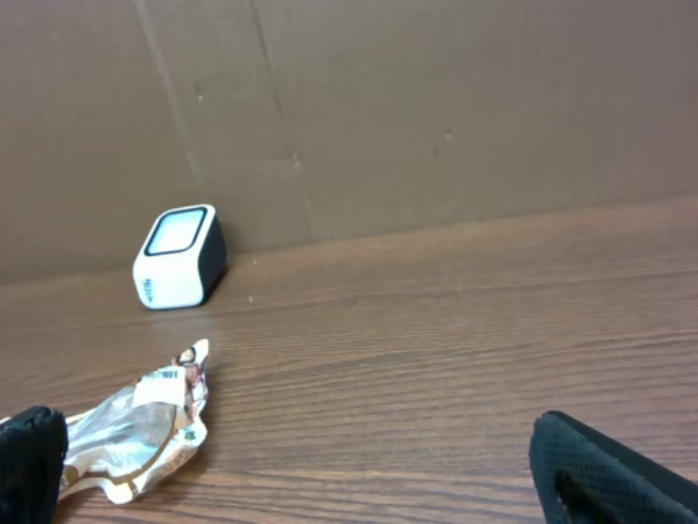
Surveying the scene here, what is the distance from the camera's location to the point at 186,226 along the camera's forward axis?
584mm

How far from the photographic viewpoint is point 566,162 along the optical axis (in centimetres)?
57.5

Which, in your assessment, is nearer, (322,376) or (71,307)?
(322,376)

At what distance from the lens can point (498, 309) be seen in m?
0.444

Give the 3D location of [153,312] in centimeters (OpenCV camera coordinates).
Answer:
(-24.6, 6.3, 57.3)

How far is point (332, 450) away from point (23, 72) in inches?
25.33

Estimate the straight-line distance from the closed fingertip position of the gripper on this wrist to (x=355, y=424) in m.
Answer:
0.267

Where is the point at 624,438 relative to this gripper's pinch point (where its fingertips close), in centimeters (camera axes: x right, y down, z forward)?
(17.5, 7.3, 20.6)

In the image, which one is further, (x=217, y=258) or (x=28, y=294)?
(x=28, y=294)

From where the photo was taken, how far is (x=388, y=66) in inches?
21.51

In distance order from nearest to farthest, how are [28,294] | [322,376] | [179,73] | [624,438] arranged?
[624,438] → [322,376] → [179,73] → [28,294]

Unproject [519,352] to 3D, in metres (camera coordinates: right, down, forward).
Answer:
(0.134, 0.072, 0.386)

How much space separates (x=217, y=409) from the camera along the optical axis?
38.8 centimetres

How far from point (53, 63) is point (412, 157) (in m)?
0.491

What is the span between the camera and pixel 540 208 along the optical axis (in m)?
0.606

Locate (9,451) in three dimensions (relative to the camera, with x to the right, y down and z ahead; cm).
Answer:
(-5.3, 3.0, 6.9)

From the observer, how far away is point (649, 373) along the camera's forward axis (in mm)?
345

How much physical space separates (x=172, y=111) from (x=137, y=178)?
0.120m

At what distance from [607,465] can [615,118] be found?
0.568 m

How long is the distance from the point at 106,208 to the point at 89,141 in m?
0.103

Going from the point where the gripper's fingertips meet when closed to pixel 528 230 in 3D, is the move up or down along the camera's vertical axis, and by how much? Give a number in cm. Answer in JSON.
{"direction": "up", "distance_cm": 7.1}

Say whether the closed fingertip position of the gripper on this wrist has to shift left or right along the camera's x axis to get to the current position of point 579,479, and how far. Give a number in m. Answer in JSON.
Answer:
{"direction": "right", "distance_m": 0.047}

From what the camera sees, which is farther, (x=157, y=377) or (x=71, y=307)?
(x=71, y=307)

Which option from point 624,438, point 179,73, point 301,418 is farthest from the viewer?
point 179,73

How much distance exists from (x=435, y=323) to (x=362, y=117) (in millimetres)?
277

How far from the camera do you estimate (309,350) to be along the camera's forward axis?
0.440 metres

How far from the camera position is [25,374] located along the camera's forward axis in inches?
19.41
